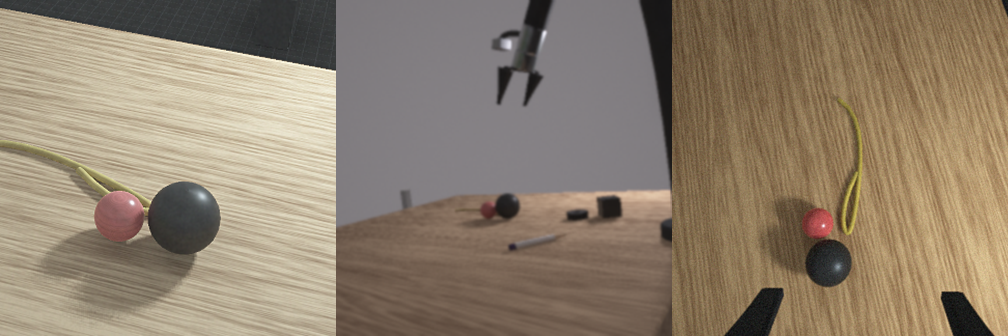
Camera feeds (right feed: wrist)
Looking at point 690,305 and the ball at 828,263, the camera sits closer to the ball at 828,263.
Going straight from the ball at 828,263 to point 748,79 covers 30.3 centimeters.
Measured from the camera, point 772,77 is 44.6 centimeters away.
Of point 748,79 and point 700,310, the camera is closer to point 700,310.
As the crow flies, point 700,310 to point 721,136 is 24.2 centimeters.
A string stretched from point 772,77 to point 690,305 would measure 34.0 centimeters.
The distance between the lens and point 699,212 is 41.2 centimeters.
